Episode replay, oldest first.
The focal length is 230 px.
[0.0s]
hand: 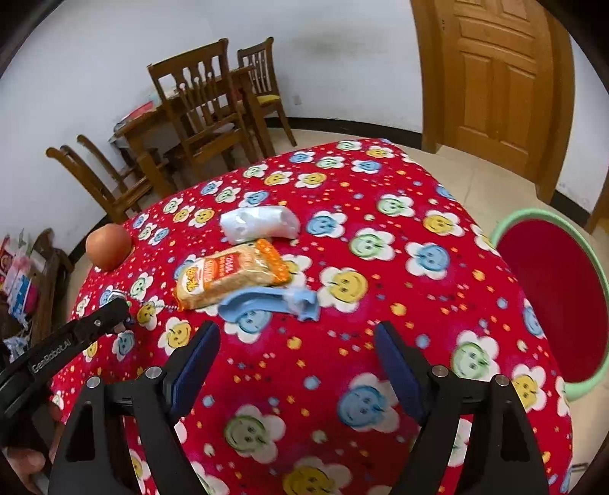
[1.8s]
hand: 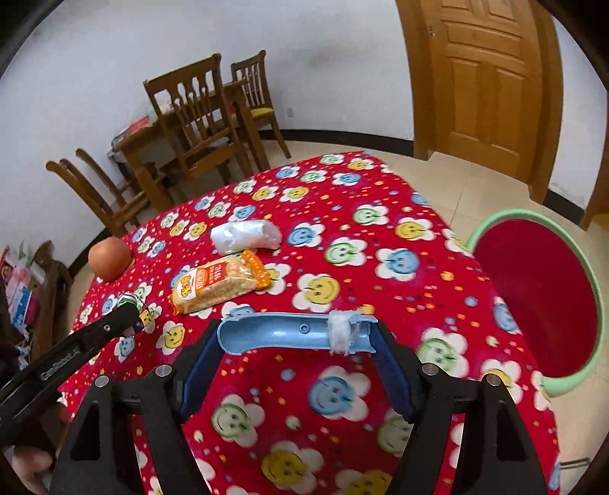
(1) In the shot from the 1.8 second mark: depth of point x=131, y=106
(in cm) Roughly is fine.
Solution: 140
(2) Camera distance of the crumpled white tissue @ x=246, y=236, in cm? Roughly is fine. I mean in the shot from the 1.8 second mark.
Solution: 22
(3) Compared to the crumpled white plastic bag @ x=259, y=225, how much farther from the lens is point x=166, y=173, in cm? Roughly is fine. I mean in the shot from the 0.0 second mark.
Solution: 85
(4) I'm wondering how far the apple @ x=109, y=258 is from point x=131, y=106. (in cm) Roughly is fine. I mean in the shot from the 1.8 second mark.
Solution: 222
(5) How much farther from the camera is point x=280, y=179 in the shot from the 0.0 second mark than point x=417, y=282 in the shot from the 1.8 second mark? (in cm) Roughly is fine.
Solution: 13
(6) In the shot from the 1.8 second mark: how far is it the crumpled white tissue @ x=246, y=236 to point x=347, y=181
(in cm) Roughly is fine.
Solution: 16
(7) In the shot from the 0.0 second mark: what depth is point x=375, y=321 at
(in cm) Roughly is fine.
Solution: 15
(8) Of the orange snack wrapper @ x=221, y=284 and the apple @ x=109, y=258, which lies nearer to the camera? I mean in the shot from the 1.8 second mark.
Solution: orange snack wrapper
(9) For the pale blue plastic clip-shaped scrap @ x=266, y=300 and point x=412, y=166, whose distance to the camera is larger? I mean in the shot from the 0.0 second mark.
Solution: point x=412, y=166
